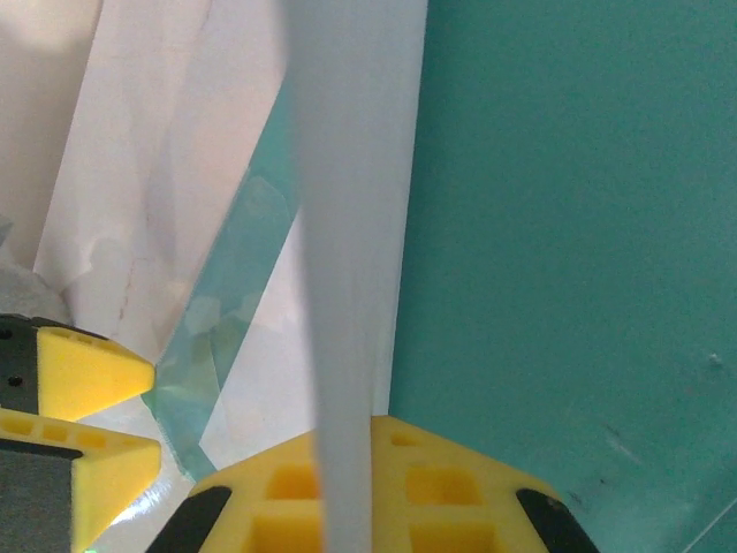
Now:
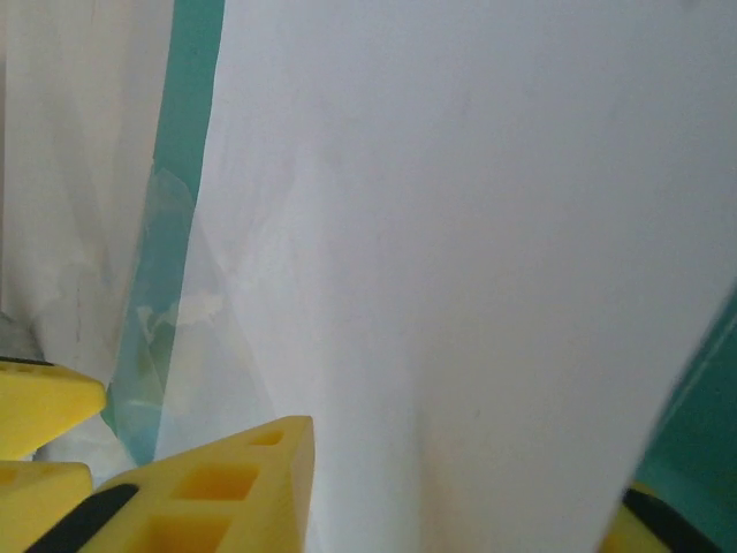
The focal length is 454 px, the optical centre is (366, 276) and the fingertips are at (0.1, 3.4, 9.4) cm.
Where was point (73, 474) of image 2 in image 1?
[149, 449]
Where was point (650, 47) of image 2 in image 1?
out of view
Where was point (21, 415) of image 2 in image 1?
[76, 382]
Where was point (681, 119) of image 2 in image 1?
out of view
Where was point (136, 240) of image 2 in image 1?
[214, 235]
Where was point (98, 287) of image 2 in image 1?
[157, 270]
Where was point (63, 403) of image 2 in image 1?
[114, 378]
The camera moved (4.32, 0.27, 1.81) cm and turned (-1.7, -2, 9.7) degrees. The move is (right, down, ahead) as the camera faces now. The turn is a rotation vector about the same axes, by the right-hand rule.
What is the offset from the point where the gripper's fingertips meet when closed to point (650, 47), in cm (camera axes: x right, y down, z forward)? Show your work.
Same point in image 1: out of view, so can't triangulate
Estimated depth ≈ 9.0 cm
Right of the camera = (x - centre x) · depth / focal length = (650 - 366) · 9.0 / 454 = 5.6 cm
Down from the camera = (y - centre y) · depth / focal length = (47 - 276) · 9.0 / 454 = -4.5 cm
Offset = (right, down, depth) - fingertips = (5.6, -4.5, 9.0) - (0.1, 3.4, 9.4) = (5.5, -7.9, -0.4) cm
Would closing now pinch that exact spot? no
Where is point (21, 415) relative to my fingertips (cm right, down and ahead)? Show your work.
Same point in image 1: (76, 382)
Lens distortion: small
Corrected for the turn = (76, 382) rotated by (1.7, 2, -9.7) degrees = (120, 411)
Shift in x = 120 - 21 = 99 px
Pixels from centre = 120 - 366 = -246 px
Depth = (focal length · move right - pixels from centre · move ahead) / shift = (454 · 4.32 - (-246) · 1.81) / 99 = (1961.28 - (-445.26)) / 99 = 2406.54 / 99 = 24.3 cm
Right of the camera ≈ -18.7 cm
Down from the camera ≈ 7.5 cm
Offset = (right, down, depth) - fingertips = (-18.7, 7.5, 24.3) - (0.1, 3.4, 9.4) = (-18.8, 4.1, 14.9) cm
Would closing now pinch that exact spot? no
